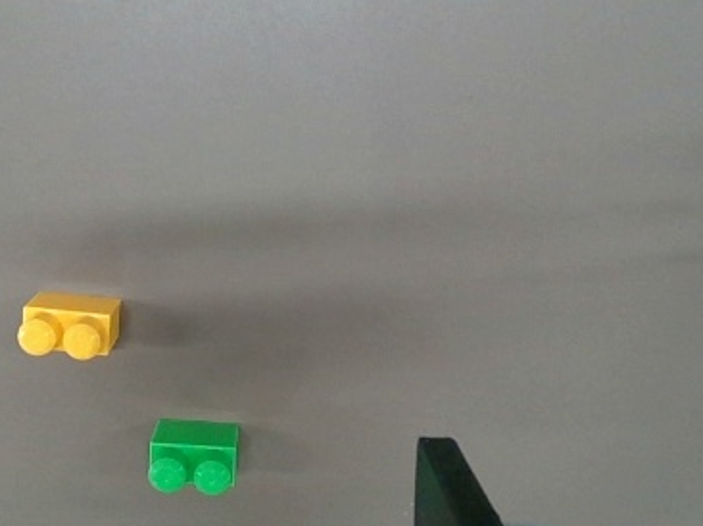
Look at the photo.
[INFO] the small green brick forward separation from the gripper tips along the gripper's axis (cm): 35.5
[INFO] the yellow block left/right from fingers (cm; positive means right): -11.1
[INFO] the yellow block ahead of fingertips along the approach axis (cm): 34.9
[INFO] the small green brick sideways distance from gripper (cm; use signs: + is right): -3.3
